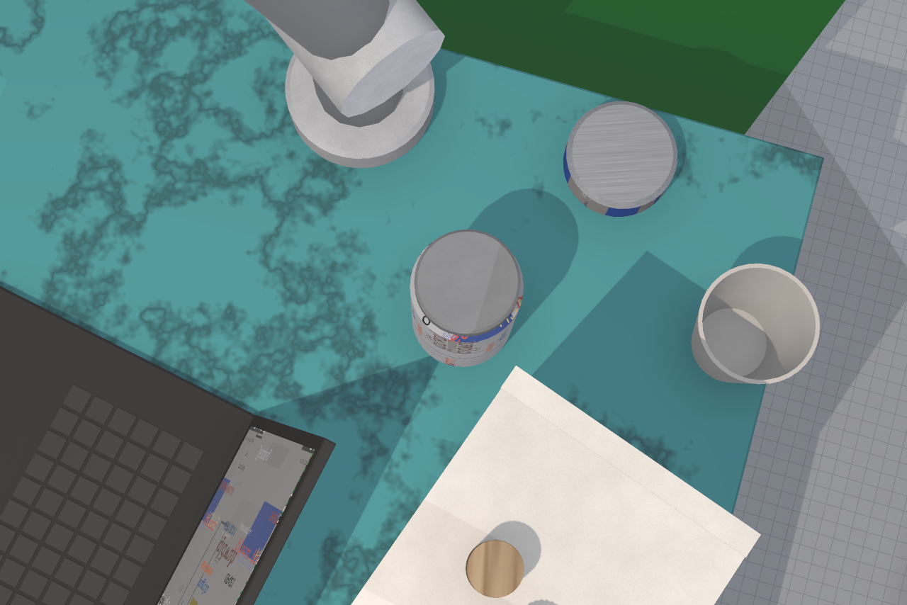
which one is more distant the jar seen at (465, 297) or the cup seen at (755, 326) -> The cup is further.
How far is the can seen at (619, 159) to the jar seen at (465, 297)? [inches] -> I'd say 8.3 inches.
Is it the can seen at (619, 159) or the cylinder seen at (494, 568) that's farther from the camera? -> The can is more distant.
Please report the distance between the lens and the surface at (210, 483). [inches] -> It's about 42.3 inches away.
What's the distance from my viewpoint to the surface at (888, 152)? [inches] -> It's 71.2 inches away.
